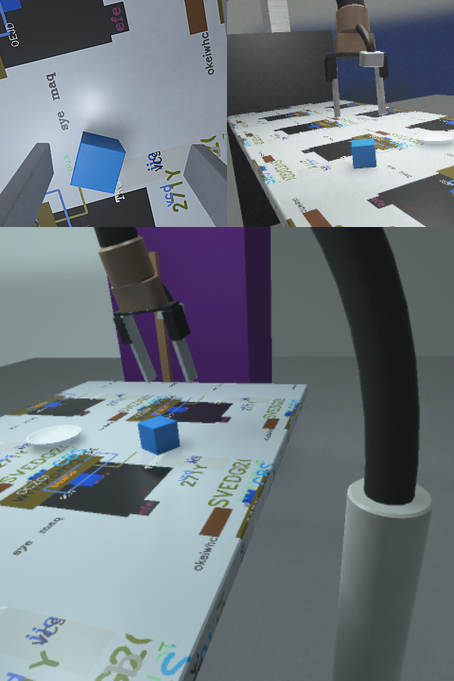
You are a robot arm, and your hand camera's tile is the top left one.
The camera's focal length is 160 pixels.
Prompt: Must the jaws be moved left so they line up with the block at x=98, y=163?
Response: yes

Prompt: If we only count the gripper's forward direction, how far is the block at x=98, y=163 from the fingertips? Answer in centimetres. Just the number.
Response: 5.0

